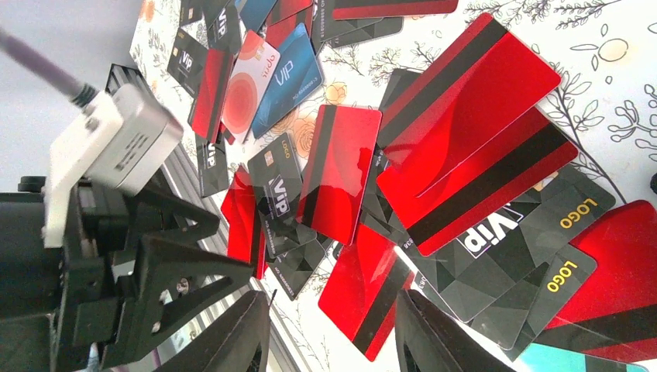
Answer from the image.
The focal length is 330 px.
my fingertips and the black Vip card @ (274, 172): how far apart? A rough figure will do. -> I estimate 7 in.
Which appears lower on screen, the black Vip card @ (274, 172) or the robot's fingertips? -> The robot's fingertips are lower in the photo.
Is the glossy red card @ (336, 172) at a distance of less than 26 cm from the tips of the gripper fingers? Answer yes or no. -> Yes
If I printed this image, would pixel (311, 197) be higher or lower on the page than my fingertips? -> In the image, pixel (311, 197) appears higher than the fingertips.
